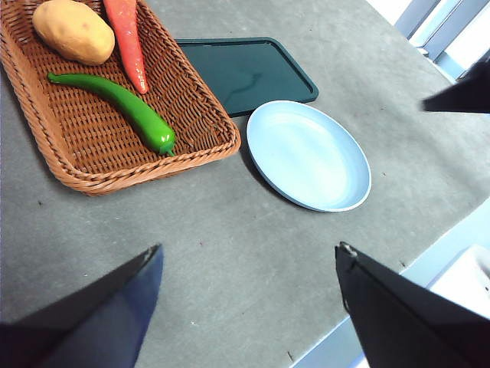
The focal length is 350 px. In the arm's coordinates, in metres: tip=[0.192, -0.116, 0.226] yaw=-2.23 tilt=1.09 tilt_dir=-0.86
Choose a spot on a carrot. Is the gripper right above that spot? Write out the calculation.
Carrot: pixel (126, 42)
Going straight down, the gripper lands: below the picture
Error right in the picture ~ -0.104 m
Error up in the picture ~ 0.355 m
Picture right, in the arm's axes = (cos(yaw), sin(yaw)) = (cos(-2.23), sin(-2.23)) = (-0.612, -0.790)
Picture up, in the arm's axes = (-sin(yaw), cos(yaw)) = (0.790, -0.612)
Move = error right * picture right + error up * picture up = -0.104 * (-0.612, -0.790) + 0.355 * (0.790, -0.612) = (0.344, -0.135) m
New position = tip + move = (0.192, -0.116) + (0.344, -0.135) = (0.536, -0.251) m
Length of the move = sqrt(0.344**2 + (-0.135)**2) = 0.370 m
Lined up (within 0.02 m)? 0.370 >= 0.02, so no
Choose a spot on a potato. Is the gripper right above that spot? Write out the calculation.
Potato: pixel (73, 31)
Going straight down, the gripper lands: below the picture
Error right in the picture ~ -0.156 m
Error up in the picture ~ 0.321 m
Picture right, in the arm's axes = (cos(yaw), sin(yaw)) = (cos(-2.23), sin(-2.23)) = (-0.612, -0.790)
Picture up, in the arm's axes = (-sin(yaw), cos(yaw)) = (0.790, -0.612)
Move = error right * picture right + error up * picture up = -0.156 * (-0.612, -0.790) + 0.321 * (0.790, -0.612) = (0.349, -0.073) m
New position = tip + move = (0.192, -0.116) + (0.349, -0.073) = (0.541, -0.189) m
Length of the move = sqrt(0.349**2 + (-0.073)**2) = 0.357 m
Lined up (within 0.02 m)? 0.357 >= 0.02, so no
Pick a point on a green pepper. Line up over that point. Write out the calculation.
Green pepper: pixel (115, 102)
Going straight down, the gripper lands: below the picture
Error right in the picture ~ -0.096 m
Error up in the picture ~ 0.270 m
Picture right, in the arm's axes = (cos(yaw), sin(yaw)) = (cos(-2.23), sin(-2.23)) = (-0.612, -0.790)
Picture up, in the arm's axes = (-sin(yaw), cos(yaw)) = (0.790, -0.612)
Move = error right * picture right + error up * picture up = -0.096 * (-0.612, -0.790) + 0.270 * (0.790, -0.612) = (0.272, -0.089) m
New position = tip + move = (0.192, -0.116) + (0.272, -0.089) = (0.464, -0.205) m
Length of the move = sqrt(0.272**2 + (-0.089)**2) = 0.286 m
Lined up before the move (within 0.02 m)? 0.286 >= 0.02, so no
